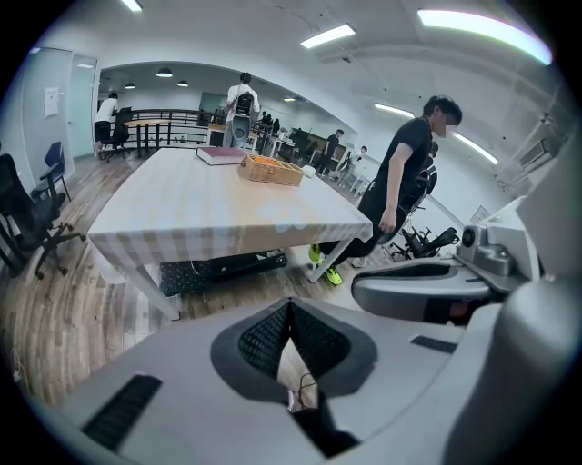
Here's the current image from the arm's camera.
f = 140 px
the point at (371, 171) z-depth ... 4.33m
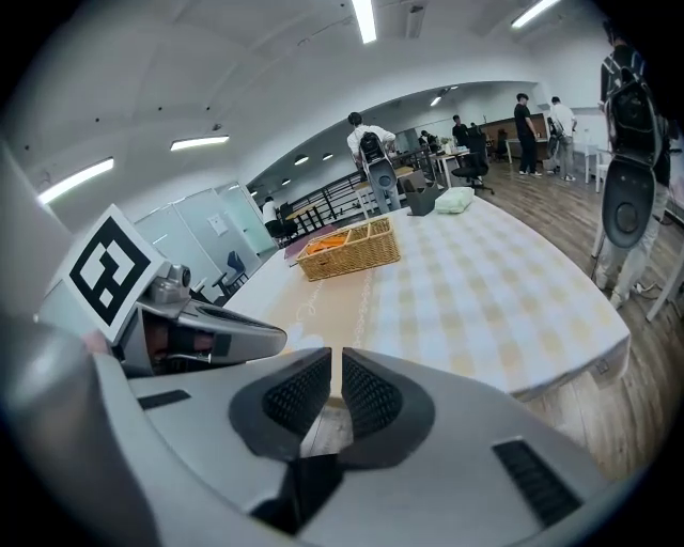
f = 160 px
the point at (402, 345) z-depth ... 0.25m
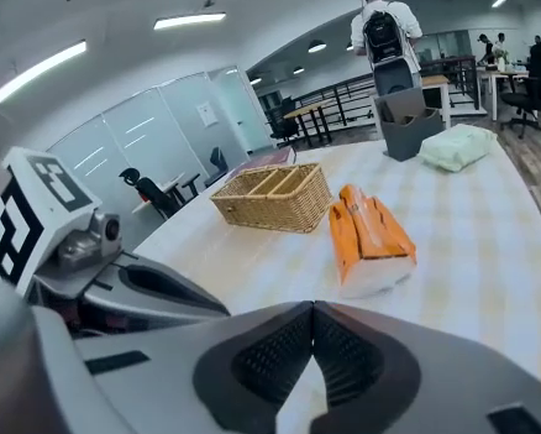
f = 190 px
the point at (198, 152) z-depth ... 3.31m
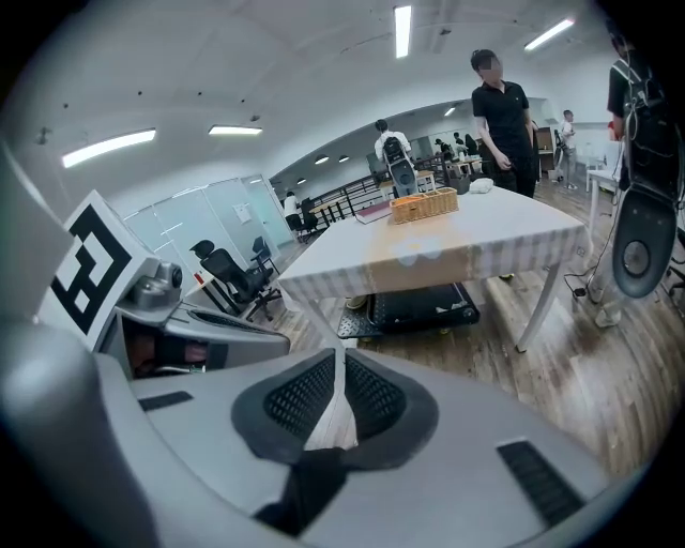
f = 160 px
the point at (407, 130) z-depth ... 3.66m
